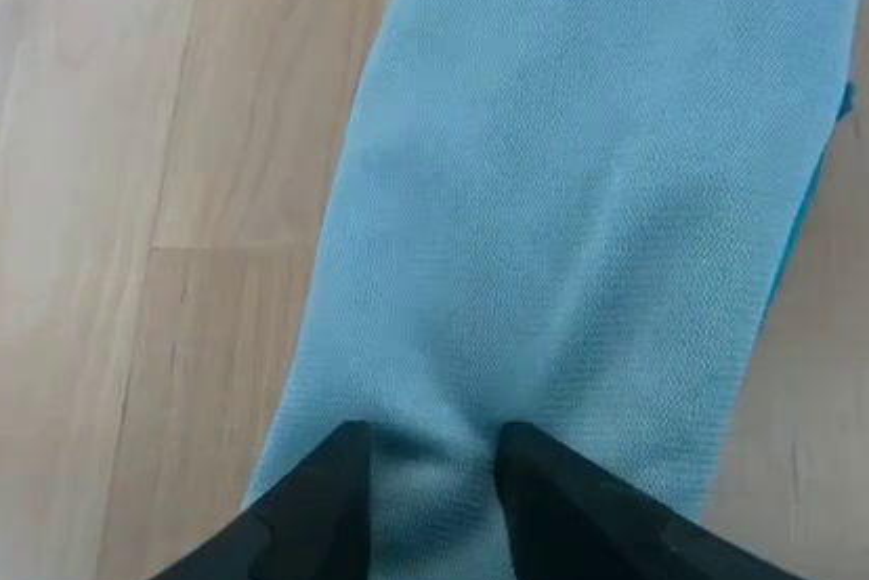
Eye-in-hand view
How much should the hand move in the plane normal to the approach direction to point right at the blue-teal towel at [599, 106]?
Right 0.027 m and up 0.054 m
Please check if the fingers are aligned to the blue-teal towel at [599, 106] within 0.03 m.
No
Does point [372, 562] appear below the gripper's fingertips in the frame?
Yes
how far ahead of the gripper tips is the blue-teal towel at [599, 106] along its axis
About 0.031 m
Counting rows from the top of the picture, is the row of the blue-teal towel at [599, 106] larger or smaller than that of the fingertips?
Smaller
